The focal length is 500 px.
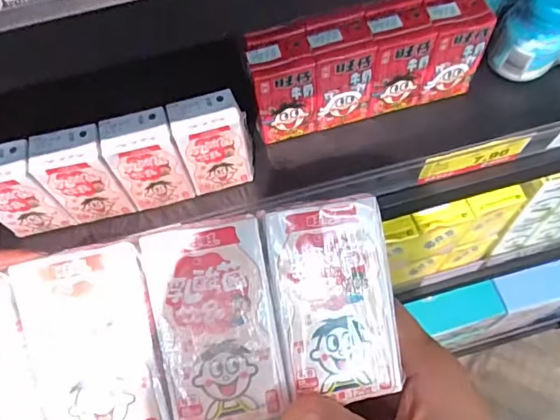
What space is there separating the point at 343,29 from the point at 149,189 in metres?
0.197

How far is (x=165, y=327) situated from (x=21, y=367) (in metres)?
0.059

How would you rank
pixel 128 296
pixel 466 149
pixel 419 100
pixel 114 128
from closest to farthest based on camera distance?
pixel 128 296 < pixel 114 128 < pixel 466 149 < pixel 419 100

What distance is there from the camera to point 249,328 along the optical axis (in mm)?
209

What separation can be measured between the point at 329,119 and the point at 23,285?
301 mm

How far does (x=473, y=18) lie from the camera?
0.388 meters

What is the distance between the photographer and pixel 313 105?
1.370ft

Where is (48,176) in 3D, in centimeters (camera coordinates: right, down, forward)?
(-16.6, -2.4, 35.9)

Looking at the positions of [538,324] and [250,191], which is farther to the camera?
[538,324]

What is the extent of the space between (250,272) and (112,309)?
0.190ft

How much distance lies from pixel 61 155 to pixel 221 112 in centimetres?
11.5

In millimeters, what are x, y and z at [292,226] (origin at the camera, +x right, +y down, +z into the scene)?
(5, 7, 209)

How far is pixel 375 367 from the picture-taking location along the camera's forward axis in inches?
8.50

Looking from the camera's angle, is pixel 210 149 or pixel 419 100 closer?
pixel 210 149

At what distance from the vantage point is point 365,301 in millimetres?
214

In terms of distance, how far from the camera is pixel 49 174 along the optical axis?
0.355 metres

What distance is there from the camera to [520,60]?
434 mm

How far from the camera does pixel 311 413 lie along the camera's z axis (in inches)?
7.78

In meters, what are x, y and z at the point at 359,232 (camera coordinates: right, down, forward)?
(0.033, 0.009, 0.212)

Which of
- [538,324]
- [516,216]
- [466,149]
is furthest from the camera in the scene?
[538,324]

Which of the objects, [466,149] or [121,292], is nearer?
[121,292]

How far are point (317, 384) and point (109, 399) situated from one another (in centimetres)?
8.6

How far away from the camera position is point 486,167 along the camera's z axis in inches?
16.68
